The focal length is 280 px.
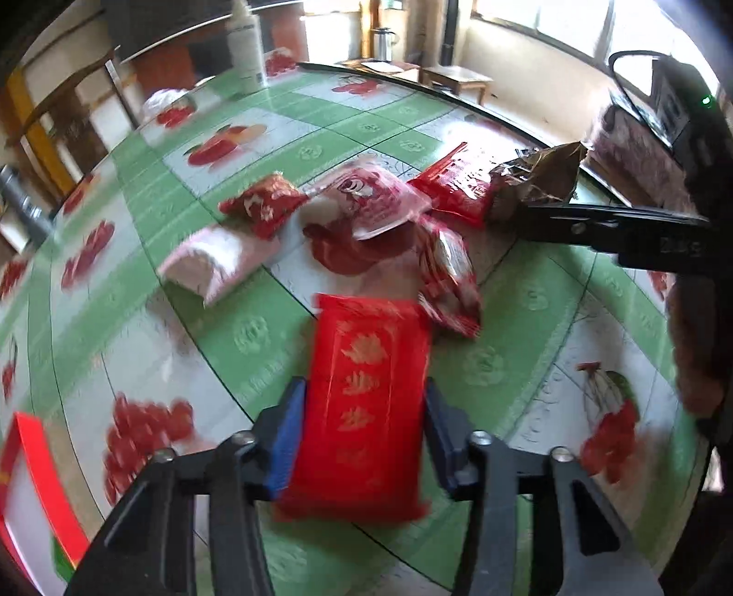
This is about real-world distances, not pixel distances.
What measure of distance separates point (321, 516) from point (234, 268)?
12.4 cm

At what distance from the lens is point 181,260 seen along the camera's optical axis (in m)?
0.14

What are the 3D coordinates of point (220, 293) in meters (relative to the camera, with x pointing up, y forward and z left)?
(0.003, 0.134, 0.075)

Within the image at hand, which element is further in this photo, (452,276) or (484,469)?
(452,276)

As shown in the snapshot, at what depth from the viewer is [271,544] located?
8.5cm

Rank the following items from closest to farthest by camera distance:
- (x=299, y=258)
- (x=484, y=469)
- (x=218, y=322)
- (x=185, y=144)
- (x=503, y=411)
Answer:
(x=484, y=469) → (x=503, y=411) → (x=218, y=322) → (x=299, y=258) → (x=185, y=144)

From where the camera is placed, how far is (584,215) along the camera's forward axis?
3.87 inches

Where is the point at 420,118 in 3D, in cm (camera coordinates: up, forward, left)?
(19.0, 25.4, -5.7)

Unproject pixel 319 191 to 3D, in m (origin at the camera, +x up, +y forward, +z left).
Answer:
(0.063, 0.158, 0.027)

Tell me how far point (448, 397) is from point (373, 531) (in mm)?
71

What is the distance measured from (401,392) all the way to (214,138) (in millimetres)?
315

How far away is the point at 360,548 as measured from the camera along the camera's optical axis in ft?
0.28

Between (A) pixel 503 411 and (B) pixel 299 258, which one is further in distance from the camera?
(B) pixel 299 258

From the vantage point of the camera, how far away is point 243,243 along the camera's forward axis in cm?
14.3

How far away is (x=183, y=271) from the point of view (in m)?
0.14

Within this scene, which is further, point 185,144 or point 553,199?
point 185,144

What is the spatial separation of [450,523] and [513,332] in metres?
0.10

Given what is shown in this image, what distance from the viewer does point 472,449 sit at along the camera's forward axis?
69mm

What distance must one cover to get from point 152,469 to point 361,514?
74 millimetres

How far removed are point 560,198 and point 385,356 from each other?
142 mm

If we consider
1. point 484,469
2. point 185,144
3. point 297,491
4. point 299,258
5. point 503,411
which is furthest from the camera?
point 185,144

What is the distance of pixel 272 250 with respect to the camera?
0.505ft

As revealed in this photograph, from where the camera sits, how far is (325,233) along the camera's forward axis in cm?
16.8
